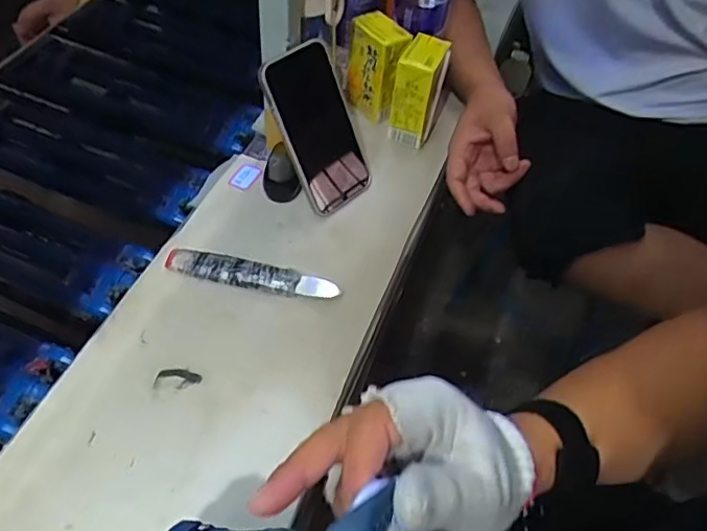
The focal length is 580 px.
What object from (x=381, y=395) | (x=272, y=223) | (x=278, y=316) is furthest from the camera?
(x=272, y=223)

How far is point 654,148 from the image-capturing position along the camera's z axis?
0.857 meters

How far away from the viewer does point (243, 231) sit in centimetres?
59.0

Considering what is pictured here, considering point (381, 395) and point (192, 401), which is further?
point (192, 401)

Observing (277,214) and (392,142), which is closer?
(277,214)

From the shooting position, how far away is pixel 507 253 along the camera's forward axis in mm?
1379

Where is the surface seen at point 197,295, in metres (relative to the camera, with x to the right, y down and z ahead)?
(-0.145, 0.028, 0.542)

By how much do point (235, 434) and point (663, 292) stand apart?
0.559 m

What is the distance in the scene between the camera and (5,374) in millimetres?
553

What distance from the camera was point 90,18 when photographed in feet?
3.088

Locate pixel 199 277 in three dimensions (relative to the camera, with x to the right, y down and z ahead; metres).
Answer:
(-0.145, 0.011, 0.550)

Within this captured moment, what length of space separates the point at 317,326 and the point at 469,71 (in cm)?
35.2

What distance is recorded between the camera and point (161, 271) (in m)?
0.555

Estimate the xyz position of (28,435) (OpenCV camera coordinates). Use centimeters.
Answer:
(-25.3, 13.2, 45.4)

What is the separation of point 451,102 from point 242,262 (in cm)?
35.5

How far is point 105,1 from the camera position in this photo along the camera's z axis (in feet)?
3.081

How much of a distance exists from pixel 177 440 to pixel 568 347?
1010 mm

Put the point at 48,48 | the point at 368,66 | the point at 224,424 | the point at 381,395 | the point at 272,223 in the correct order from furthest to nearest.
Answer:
1. the point at 48,48
2. the point at 368,66
3. the point at 272,223
4. the point at 224,424
5. the point at 381,395

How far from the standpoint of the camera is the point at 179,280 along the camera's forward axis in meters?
0.549

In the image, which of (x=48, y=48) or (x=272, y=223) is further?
(x=48, y=48)

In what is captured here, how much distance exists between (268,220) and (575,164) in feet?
1.680

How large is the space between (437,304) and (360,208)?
0.833m

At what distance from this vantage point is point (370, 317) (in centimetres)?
54.9
